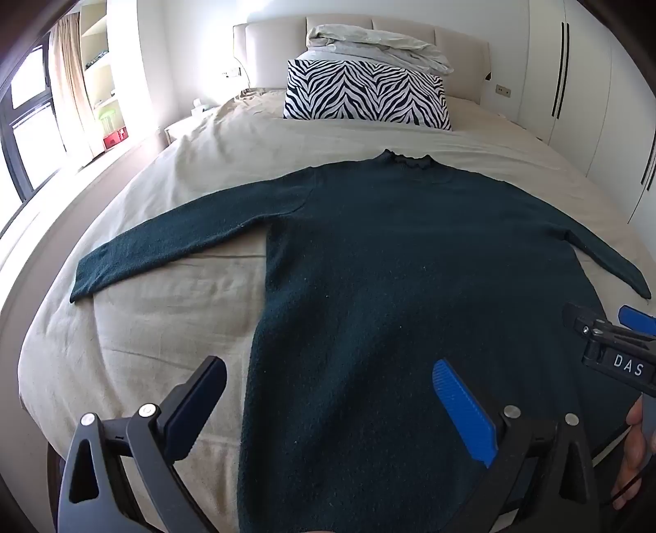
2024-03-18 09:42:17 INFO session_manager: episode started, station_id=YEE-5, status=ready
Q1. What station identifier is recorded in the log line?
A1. The recorded station identifier is YEE-5.

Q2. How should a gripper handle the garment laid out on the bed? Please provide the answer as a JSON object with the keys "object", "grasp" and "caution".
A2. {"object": "sweater", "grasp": "pinch a fold of fabric gently at the hem or a sleeve", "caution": "move slowly and avoid pulling hard, so that the fabric does not stretch or snag"}

Q3. Looking at this photo, is the black-and-white zebra-striped pillow at pixel (365, 96) farther from the camera than the beige-sheeted bed at pixel (156, 312)? Write 1 for yes and 0 for no.
A3. 1

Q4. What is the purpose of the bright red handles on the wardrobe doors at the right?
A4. The wardrobe handles are not bright red; they are black, and they appear to serve for opening the white doors.

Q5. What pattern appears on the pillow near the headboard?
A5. The pillow bears a black-and-white zebra-stripe pattern.

